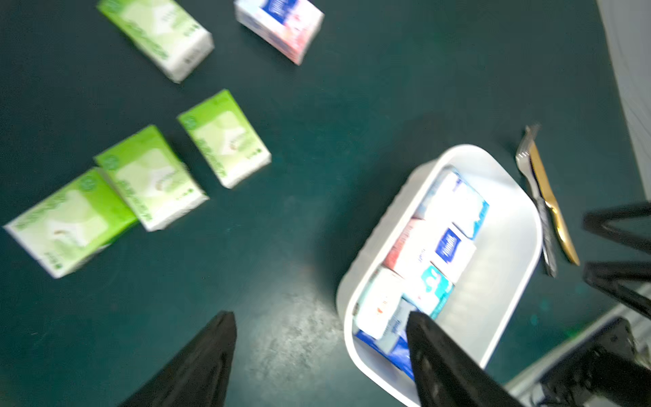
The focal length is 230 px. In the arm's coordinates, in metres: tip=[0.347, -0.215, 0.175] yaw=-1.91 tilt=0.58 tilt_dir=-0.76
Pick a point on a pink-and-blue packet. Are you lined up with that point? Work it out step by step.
Pink-and-blue packet: pixel (280, 25)
Where the gripper would land: (285, 254)
Error right in the picture ≈ -0.009 m
Error up in the picture ≈ 0.221 m
Picture right, in the arm's axes = (cos(yaw), sin(yaw)) = (cos(-1.91), sin(-1.91)) = (-0.333, -0.943)
Picture up, in the arm's axes = (-sin(yaw), cos(yaw)) = (0.943, -0.333)
Move = error right × picture right + error up × picture up = -0.009 × (-0.333, -0.943) + 0.221 × (0.943, -0.333) = (0.211, -0.065) m
Target = tip + move = (0.347, -0.215) + (0.211, -0.065) = (0.558, -0.280) m
Length of the move = √(0.211² + (-0.065)²) = 0.221 m
Lined up (within 0.02 m)? 0.221 ≥ 0.02, so no
